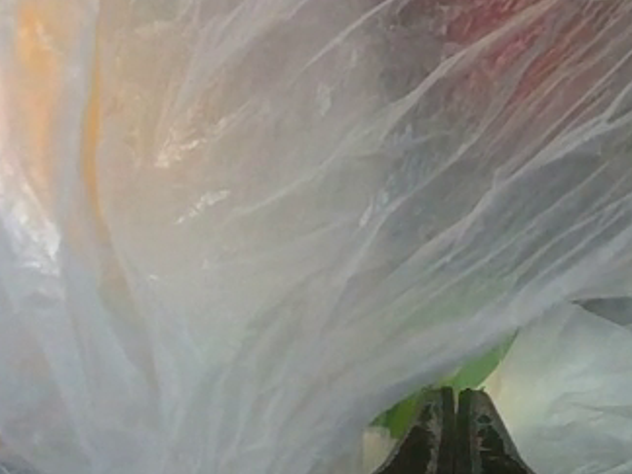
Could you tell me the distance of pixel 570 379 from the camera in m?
0.193

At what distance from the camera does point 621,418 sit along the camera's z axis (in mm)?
195

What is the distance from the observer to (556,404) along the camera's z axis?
0.195 meters

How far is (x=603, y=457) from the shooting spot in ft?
0.649
